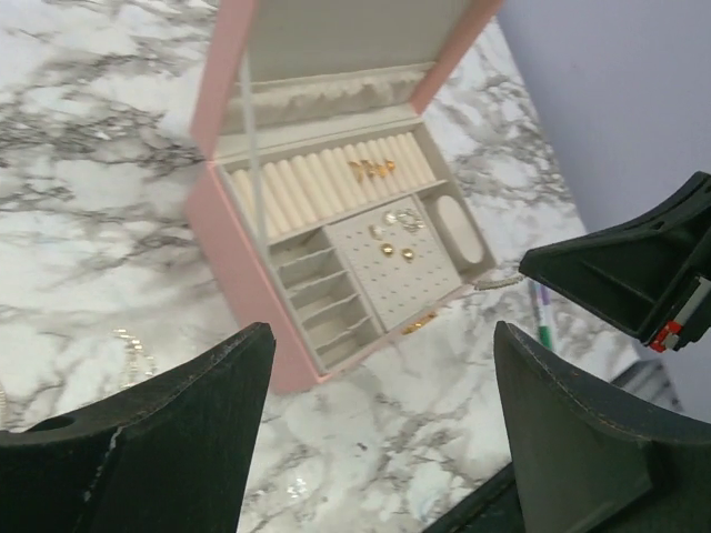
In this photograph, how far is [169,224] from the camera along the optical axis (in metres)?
0.397

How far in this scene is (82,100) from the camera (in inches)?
15.49

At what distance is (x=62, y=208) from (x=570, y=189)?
0.718 m

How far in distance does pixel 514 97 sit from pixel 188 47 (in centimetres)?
50.7

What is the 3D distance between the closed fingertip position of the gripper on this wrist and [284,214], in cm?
24.4

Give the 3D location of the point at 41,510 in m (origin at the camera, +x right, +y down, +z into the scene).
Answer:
(-0.036, 0.028, 0.059)

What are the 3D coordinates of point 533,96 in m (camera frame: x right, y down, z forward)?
(0.311, -0.297, 0.809)

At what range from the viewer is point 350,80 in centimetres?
38.1

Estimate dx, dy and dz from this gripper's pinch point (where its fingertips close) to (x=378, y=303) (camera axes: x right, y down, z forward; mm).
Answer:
(10, 9, 231)

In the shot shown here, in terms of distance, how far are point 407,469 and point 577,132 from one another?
1.999 feet

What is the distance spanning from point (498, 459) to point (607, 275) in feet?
0.990

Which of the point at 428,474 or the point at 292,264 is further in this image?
the point at 428,474

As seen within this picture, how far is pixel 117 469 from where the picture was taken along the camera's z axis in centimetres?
7.0

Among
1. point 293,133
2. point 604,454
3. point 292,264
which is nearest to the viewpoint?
point 604,454

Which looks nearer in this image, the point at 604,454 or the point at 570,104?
the point at 604,454

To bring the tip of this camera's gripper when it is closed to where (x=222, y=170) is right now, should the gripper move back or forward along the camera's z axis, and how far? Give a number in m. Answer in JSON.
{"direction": "forward", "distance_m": 0.194}

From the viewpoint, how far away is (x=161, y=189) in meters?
0.403

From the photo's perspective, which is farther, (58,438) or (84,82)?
(84,82)

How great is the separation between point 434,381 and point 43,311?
13.16 inches

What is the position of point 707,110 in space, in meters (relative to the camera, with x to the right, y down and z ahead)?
(0.480, -0.214, 0.606)

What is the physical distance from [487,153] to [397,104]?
0.804 ft

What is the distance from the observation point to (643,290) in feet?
0.879

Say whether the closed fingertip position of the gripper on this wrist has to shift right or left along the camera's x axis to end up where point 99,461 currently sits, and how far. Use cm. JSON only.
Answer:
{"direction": "left", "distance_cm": 4.2}

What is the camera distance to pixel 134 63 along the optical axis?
42.6cm

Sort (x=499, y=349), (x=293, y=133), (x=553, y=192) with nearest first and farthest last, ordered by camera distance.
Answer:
(x=499, y=349) → (x=293, y=133) → (x=553, y=192)

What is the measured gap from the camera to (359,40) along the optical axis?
347 mm

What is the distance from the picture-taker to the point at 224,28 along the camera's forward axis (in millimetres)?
274
